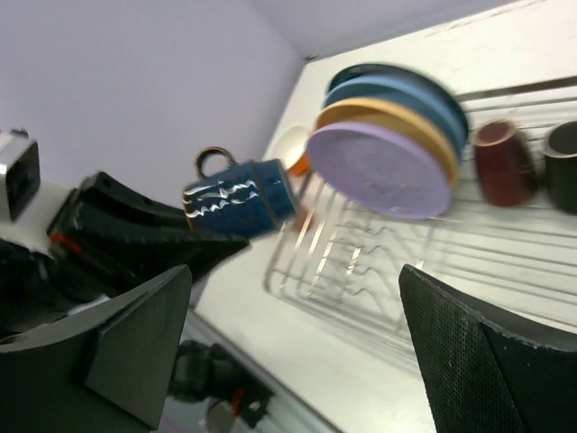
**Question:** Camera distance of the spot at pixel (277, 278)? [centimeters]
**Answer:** 68.6

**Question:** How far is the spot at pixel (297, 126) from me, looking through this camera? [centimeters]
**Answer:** 75.2

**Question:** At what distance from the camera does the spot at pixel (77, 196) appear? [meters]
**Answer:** 0.247

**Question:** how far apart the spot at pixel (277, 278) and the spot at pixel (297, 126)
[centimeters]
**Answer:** 31.9

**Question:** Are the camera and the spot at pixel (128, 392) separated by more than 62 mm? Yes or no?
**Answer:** Yes.

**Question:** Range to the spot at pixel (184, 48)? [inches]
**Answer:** 30.9

